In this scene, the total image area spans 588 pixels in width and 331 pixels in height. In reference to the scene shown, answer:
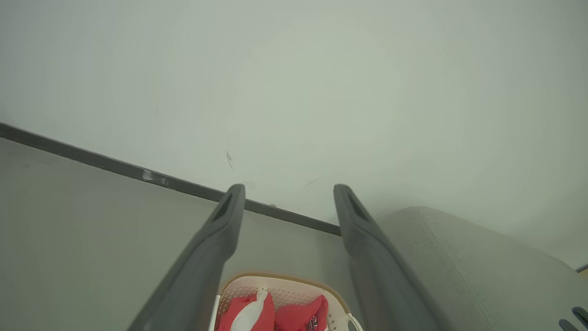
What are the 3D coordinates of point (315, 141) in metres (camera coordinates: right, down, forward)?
(0.050, -0.088, 0.581)

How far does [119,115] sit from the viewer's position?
19.70 inches

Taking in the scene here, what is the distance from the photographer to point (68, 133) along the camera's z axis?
51.9 cm

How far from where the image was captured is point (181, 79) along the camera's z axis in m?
0.463

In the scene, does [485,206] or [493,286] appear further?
[485,206]

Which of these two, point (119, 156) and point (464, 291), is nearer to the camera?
point (464, 291)

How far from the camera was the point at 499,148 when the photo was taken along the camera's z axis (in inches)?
24.66

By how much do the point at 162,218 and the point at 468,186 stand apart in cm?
92.3

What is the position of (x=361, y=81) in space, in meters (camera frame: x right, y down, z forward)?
(0.145, -0.208, 0.492)

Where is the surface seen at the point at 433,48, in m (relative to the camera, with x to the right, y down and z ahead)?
(0.287, -0.267, 0.454)

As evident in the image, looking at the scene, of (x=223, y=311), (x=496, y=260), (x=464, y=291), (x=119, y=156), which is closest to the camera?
(x=223, y=311)

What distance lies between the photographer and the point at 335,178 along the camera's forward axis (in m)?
0.663

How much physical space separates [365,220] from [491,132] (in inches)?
28.77

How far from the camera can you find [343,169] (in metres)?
0.646

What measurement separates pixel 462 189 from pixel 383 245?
2.747 feet

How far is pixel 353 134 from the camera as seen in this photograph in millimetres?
575

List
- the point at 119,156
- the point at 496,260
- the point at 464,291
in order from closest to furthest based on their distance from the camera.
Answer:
the point at 464,291 → the point at 496,260 → the point at 119,156

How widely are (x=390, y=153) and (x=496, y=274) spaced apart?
355mm

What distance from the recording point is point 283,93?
49.6 centimetres

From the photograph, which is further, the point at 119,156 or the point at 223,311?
the point at 119,156

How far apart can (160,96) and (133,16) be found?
0.495ft

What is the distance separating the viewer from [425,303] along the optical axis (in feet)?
0.178

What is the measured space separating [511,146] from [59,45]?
3.715 ft
